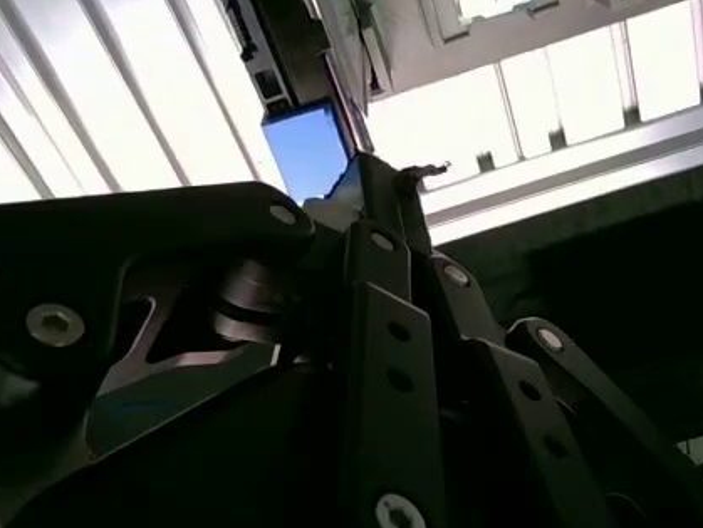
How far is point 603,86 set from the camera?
34.1 cm

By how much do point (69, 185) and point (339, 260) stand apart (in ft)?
0.984

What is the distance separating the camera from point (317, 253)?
11.7 centimetres

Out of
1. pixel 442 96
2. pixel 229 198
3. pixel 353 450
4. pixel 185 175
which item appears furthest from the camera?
pixel 185 175

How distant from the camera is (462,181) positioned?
37.1cm

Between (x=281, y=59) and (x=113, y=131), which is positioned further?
(x=113, y=131)

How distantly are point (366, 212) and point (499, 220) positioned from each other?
0.845ft

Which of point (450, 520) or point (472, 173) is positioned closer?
point (450, 520)

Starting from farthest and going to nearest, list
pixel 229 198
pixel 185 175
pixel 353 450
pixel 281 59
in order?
pixel 185 175 > pixel 281 59 > pixel 229 198 > pixel 353 450

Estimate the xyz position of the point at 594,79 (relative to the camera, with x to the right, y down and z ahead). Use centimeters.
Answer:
(12.5, -9.5, 33.9)

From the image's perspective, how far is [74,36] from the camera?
12.68 inches

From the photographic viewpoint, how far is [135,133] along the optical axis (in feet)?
1.156

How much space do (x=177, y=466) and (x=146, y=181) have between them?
324mm

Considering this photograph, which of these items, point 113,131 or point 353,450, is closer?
point 353,450

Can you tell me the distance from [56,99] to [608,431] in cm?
32.6

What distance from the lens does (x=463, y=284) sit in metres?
0.126

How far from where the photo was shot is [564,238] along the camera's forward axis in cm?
132.4

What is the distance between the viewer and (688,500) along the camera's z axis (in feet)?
0.303

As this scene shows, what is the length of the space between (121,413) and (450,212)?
0.315 metres

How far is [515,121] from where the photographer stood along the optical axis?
13.86 inches

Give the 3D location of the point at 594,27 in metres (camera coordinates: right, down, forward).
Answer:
(0.117, -0.114, 0.317)

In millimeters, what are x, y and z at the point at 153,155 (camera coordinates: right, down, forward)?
(-109, -60, 360)
